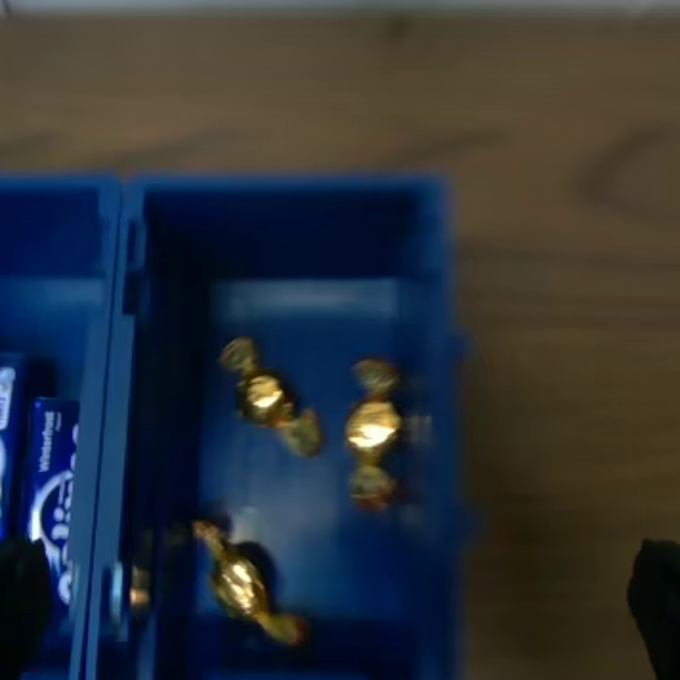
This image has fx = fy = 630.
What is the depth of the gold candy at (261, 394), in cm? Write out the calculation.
True size ≈ 5.6 cm
Opposite edges: (224, 352), (314, 454)
Apparent size = √((314 - 224)² + (454 - 352)²) = 136 px
Distance from the camera = focal length · true size / apparent size = 630 · 5.6 / 136 = 25.9 cm
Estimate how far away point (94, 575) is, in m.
0.167
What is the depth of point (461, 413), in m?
0.263
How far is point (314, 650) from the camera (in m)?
0.235
